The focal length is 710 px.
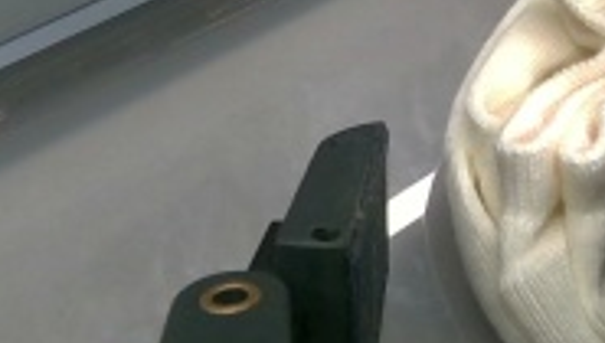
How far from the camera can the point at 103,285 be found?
4.94 inches

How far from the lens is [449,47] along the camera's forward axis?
0.462 feet

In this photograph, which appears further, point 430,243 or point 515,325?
point 430,243

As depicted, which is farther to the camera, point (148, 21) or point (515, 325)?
point (148, 21)

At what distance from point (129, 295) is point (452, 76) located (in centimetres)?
7.1

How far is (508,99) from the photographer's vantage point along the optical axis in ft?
0.32

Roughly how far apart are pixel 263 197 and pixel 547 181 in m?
0.06

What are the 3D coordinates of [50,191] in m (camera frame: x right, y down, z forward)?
(-0.043, 0.003, 0.134)

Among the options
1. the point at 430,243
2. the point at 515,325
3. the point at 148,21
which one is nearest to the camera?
the point at 515,325

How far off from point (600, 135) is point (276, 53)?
0.07 metres

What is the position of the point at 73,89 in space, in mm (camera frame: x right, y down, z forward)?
(-42, -16, 142)

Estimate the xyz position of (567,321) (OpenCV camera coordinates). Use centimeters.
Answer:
(3.5, 2.0, 9.0)

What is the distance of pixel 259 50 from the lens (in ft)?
0.47

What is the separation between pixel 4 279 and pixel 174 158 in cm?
3.3

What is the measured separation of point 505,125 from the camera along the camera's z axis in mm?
95

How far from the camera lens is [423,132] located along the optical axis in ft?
0.44

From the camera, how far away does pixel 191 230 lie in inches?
5.06

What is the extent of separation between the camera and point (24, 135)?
13.9 centimetres

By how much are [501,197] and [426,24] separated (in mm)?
59

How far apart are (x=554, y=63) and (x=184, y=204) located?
0.224ft

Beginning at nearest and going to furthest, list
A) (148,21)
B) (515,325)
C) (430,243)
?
(515,325) < (430,243) < (148,21)

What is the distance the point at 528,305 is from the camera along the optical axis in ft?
0.30
